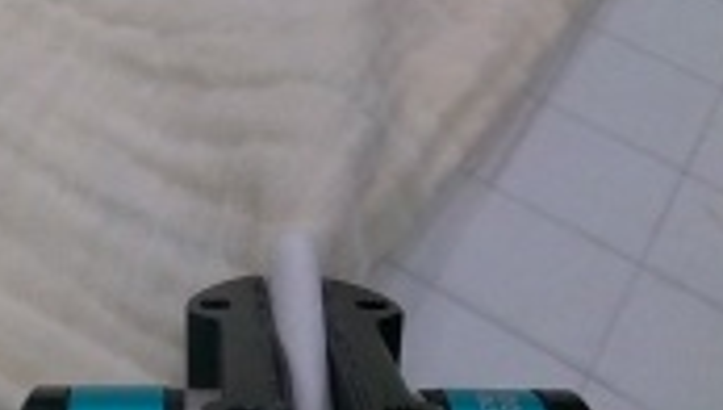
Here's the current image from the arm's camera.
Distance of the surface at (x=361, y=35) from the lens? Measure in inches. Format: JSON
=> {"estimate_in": 6.0}
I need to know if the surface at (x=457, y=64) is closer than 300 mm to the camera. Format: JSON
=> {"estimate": true}
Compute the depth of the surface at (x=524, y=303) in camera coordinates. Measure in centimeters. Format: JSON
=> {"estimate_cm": 13.1}
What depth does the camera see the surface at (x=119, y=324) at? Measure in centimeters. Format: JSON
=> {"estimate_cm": 11.7}
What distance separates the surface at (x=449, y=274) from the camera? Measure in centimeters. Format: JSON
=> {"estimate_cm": 13.2}
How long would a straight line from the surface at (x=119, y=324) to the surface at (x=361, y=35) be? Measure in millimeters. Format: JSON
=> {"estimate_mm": 64}
